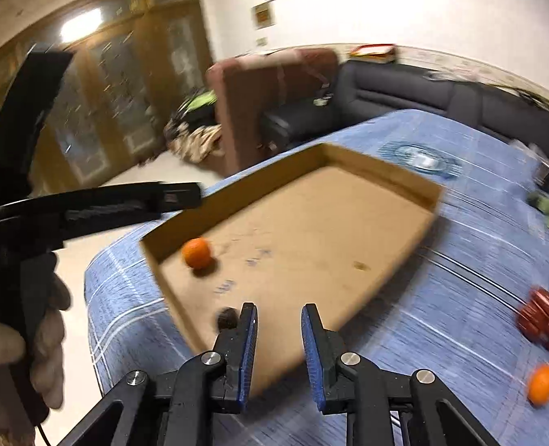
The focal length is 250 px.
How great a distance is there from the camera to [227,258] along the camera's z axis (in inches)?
9.97

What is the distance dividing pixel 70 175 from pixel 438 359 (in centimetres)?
354.2

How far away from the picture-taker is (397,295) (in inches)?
7.72

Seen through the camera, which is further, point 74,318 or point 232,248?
point 74,318

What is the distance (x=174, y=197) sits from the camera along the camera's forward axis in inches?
5.66

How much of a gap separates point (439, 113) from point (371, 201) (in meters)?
1.200

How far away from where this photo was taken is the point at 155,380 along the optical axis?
6.3 cm

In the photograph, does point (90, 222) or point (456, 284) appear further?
point (456, 284)

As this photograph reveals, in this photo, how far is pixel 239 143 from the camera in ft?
5.126

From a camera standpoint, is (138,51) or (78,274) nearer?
(78,274)

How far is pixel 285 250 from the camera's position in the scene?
0.825 ft

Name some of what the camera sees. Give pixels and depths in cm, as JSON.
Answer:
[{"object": "dark round fruit", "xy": [226, 318], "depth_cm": 18.4}, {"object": "shallow cardboard tray", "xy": [385, 170], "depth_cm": 30.6}, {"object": "orange", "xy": [196, 253], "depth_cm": 23.3}]

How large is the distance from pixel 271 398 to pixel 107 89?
134.47 inches

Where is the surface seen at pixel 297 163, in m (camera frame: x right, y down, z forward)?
(0.033, -0.087, 0.356)

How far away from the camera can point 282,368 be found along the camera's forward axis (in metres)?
0.131

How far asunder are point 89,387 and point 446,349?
1467 mm

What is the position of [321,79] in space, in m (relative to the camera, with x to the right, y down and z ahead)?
(0.327, -1.028, 1.543)

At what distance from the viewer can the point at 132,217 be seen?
0.095 m
